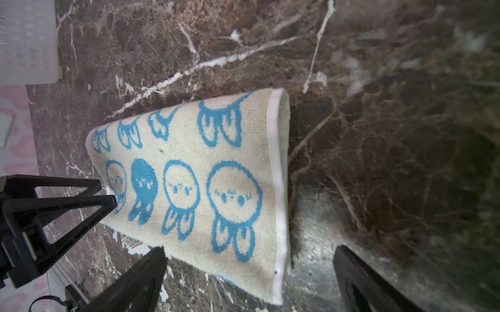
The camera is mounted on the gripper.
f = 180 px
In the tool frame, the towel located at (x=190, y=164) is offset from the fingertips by 0.045 m left, 0.019 m up and 0.063 m forward.
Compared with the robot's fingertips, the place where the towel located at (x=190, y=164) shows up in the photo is higher.
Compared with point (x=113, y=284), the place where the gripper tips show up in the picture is higher.
